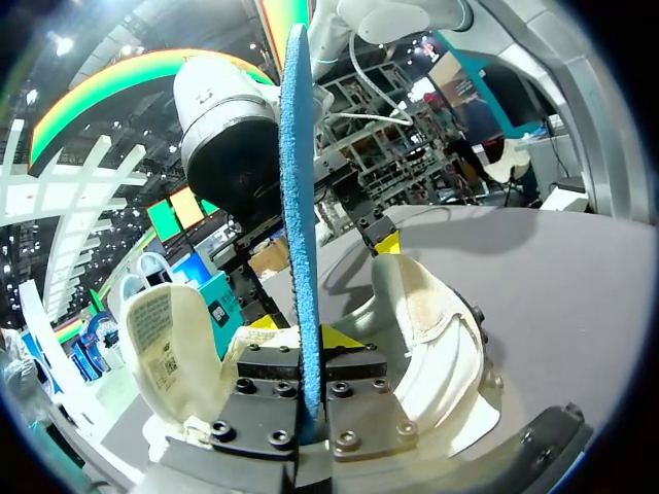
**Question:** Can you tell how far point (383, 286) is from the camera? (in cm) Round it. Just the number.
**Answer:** 10

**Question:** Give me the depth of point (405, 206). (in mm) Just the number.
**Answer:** 756

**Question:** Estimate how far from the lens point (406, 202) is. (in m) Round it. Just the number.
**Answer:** 2.35

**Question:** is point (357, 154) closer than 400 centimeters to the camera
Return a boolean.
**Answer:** True

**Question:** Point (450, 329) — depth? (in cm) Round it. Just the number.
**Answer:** 7

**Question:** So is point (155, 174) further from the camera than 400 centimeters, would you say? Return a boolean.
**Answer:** True

